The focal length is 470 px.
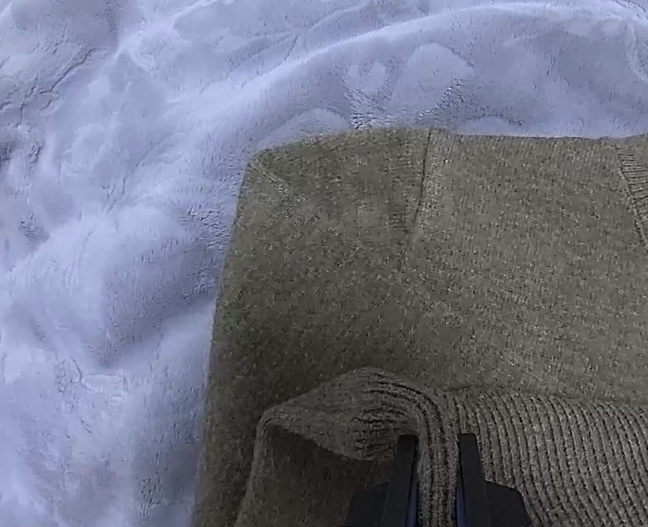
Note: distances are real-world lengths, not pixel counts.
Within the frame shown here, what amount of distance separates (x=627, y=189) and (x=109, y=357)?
21.0cm

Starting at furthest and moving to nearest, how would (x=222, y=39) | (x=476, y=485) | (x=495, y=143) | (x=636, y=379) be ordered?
(x=222, y=39) > (x=495, y=143) > (x=636, y=379) > (x=476, y=485)

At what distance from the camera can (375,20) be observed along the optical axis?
177 millimetres

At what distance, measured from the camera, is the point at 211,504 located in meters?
0.15

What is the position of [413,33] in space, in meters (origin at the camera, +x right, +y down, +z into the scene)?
(0.030, -0.092, 0.168)

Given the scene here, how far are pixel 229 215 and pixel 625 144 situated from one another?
0.15 m

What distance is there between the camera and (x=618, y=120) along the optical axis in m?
0.15

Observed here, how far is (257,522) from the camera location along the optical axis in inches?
5.42

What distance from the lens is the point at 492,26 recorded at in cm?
16.1

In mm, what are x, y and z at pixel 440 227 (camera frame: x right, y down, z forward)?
(40, -13, 160)

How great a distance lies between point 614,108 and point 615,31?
3.5cm

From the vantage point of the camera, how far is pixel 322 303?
0.16 m

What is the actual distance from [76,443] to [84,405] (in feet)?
0.05

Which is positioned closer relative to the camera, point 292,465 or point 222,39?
point 292,465

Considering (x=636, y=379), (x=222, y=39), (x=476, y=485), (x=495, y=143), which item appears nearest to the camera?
(x=476, y=485)

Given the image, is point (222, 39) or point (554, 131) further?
point (222, 39)

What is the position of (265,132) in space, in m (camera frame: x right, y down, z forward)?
(-0.024, -0.049, 0.173)

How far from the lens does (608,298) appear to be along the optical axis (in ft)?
0.46

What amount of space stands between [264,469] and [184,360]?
0.172ft

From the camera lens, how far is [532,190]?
0.507 feet

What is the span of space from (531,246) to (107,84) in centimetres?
20.5

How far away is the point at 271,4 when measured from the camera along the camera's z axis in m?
0.19
